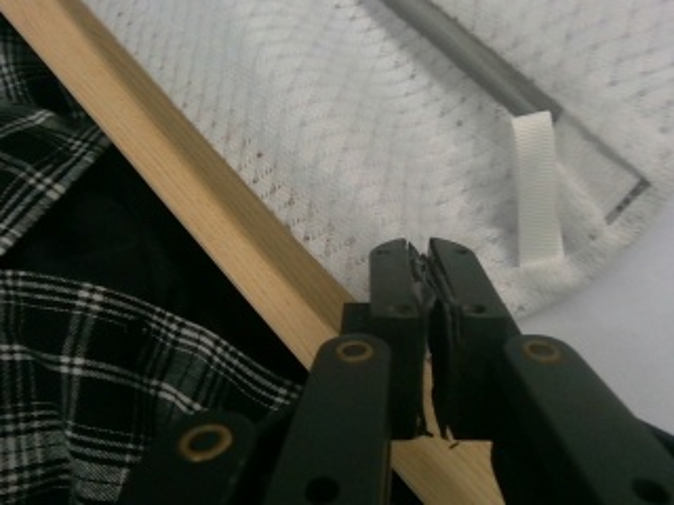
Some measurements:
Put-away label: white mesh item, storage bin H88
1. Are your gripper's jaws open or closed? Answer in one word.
Closed
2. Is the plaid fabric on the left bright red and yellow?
No, it's black and white.
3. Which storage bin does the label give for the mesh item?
Bin H88
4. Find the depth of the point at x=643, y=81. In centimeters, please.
about 13.9 cm
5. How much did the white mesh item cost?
Can't tell from the photo.
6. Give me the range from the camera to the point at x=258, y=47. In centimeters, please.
about 16.6 cm
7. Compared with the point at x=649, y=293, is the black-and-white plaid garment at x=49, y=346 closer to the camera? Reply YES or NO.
NO
